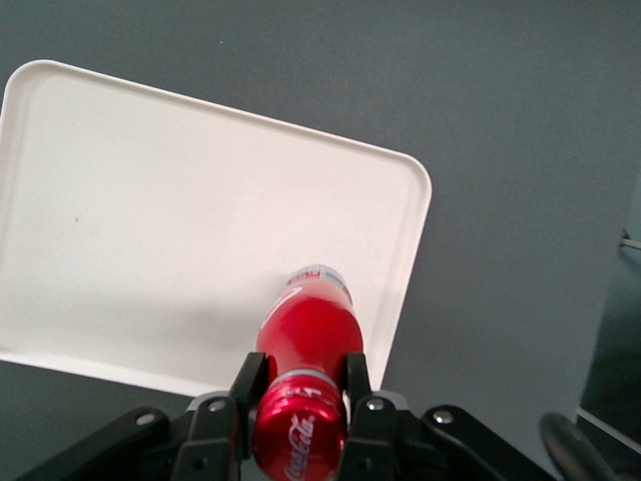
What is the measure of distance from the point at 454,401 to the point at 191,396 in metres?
0.263

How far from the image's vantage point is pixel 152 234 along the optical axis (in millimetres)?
349

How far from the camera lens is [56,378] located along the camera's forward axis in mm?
352

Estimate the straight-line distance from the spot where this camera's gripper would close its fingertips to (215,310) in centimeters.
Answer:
22.7

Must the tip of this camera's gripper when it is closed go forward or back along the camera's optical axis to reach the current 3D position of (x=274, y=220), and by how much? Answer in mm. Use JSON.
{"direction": "forward", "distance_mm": 205}

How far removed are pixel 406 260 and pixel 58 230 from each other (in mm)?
320

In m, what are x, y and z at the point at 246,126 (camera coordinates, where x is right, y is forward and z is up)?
(-0.071, 0.350, 0.104)

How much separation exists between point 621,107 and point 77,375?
59.0 cm

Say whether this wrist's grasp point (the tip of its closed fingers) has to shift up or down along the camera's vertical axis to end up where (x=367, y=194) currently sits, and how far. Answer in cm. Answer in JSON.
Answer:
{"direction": "up", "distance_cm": 9.7}

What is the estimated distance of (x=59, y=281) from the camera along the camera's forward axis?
344mm

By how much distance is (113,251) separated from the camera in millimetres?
347

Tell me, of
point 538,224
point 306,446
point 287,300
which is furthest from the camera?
point 538,224

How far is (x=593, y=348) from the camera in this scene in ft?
1.341

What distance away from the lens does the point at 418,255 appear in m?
0.378

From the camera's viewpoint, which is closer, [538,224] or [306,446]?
[306,446]

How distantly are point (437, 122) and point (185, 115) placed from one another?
233 millimetres

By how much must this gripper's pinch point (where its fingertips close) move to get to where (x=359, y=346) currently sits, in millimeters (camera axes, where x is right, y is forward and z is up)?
(24, 9, 9)

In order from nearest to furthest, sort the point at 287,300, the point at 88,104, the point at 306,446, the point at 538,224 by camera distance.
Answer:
the point at 306,446 → the point at 287,300 → the point at 88,104 → the point at 538,224

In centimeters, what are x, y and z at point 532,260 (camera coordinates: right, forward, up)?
(21.1, 39.1, -1.9)

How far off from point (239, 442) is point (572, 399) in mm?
433

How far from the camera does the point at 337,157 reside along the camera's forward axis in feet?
1.185

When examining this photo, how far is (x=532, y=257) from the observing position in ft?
1.282

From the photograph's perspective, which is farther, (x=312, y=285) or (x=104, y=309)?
(x=104, y=309)

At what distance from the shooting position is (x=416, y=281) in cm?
38.0

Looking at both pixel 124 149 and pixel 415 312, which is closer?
pixel 124 149

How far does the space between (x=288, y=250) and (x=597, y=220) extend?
1.045 feet

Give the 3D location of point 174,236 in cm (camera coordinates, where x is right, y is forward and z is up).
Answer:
(-13.7, 35.2, 0.4)
